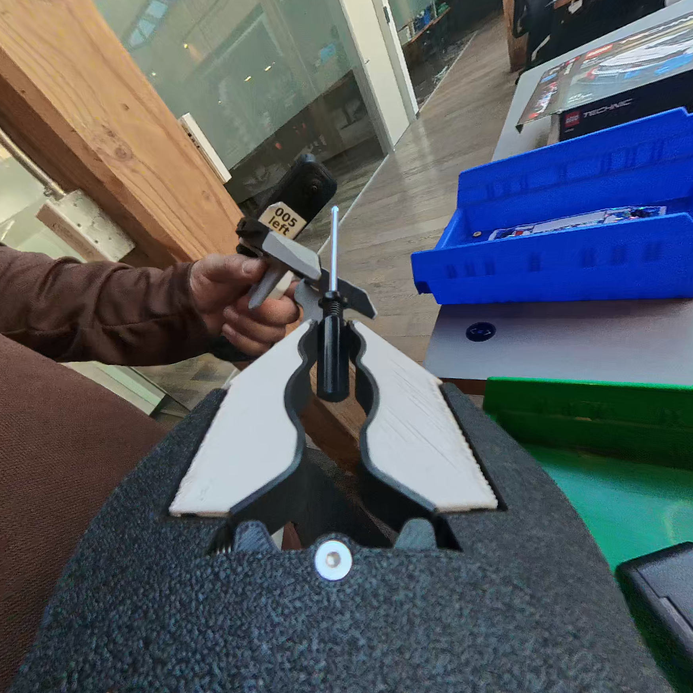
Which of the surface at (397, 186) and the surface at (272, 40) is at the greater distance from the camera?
the surface at (397, 186)

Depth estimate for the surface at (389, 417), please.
0.3 feet

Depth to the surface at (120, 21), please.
5.5 feet

